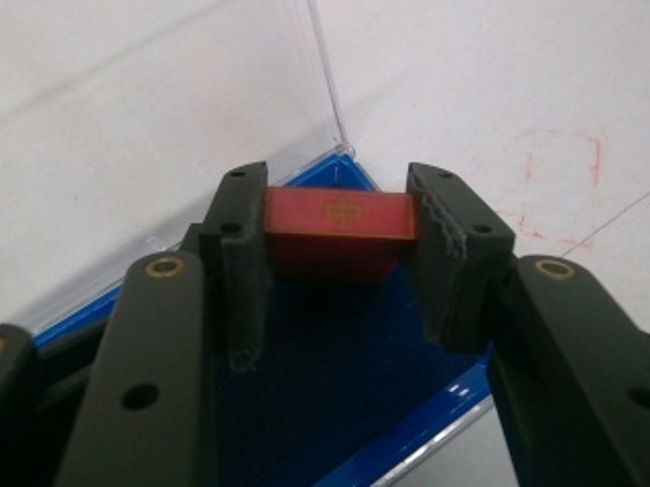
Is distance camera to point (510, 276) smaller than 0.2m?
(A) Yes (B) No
A

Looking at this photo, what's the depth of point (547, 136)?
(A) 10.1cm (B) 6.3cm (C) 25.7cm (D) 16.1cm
D

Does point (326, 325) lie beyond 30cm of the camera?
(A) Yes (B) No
B

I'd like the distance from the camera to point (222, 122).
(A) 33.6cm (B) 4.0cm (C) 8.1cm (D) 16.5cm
D

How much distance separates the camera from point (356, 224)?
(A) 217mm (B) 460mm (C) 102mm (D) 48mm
C

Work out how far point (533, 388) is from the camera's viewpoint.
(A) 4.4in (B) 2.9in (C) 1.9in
B

